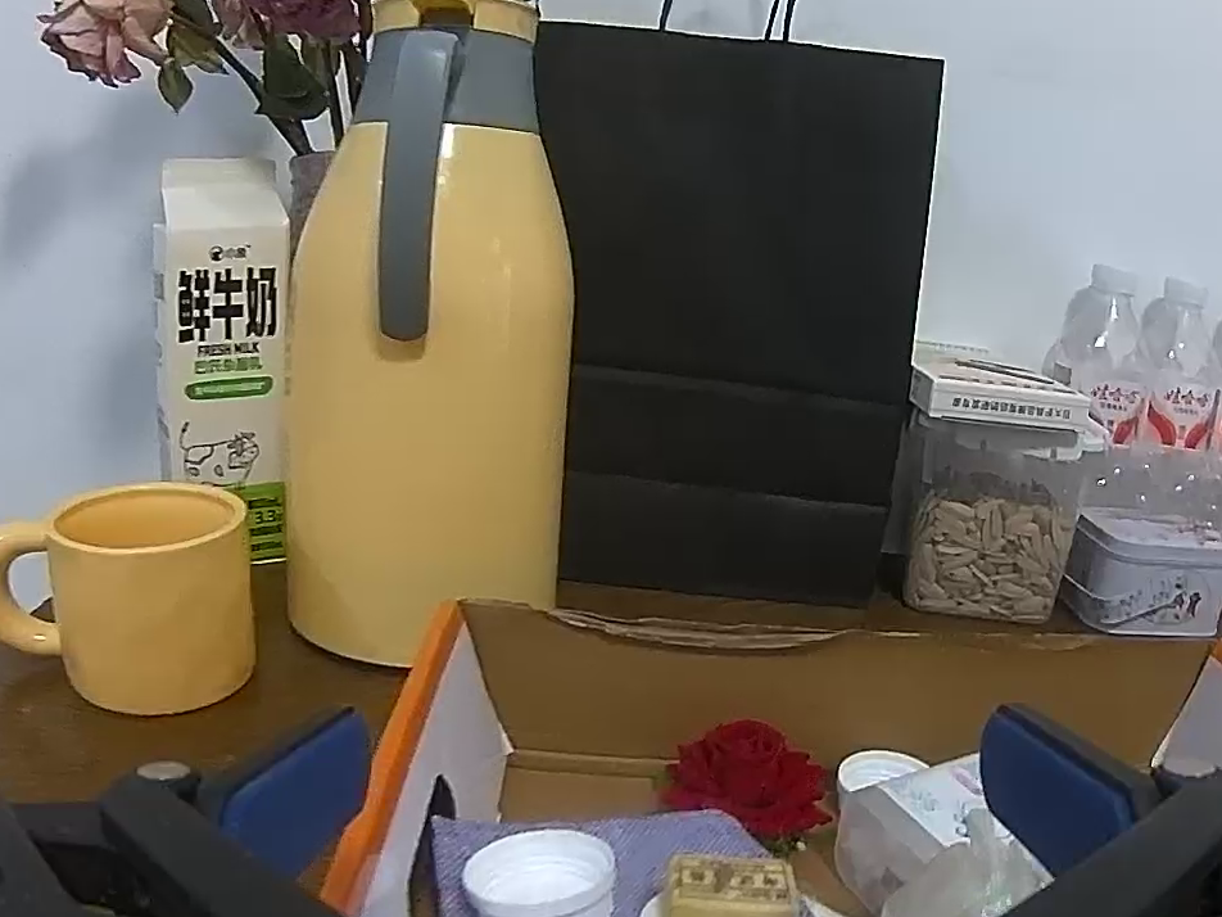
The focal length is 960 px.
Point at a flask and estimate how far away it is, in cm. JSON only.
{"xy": [434, 389], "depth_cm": 40.0}
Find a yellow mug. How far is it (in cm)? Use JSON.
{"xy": [152, 601], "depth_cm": 34.7}
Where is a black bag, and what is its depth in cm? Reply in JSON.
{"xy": [742, 312], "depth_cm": 53.8}
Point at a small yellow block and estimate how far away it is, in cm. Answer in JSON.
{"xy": [729, 897], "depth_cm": 21.4}
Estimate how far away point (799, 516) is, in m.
0.56
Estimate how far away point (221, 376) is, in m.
0.48
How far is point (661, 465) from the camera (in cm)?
55.6
